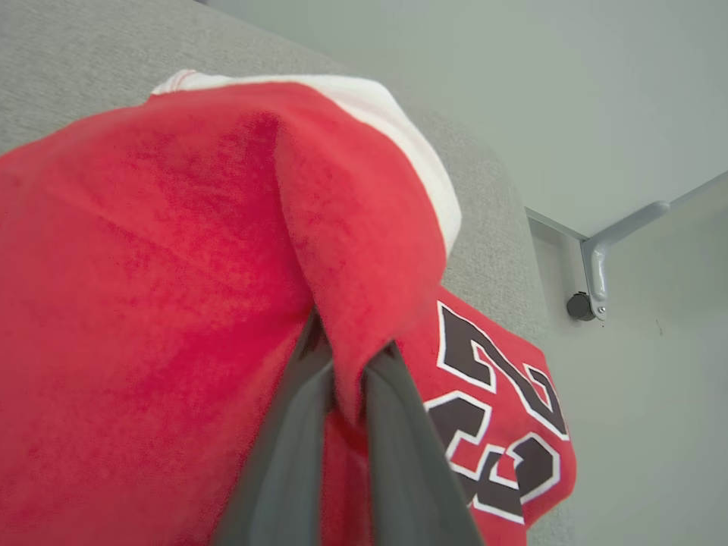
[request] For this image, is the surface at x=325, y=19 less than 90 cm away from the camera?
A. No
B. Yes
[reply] B
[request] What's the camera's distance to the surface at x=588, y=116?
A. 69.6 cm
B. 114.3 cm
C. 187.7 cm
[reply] A
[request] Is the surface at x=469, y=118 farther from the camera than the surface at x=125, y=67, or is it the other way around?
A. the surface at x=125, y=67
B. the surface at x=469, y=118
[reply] B
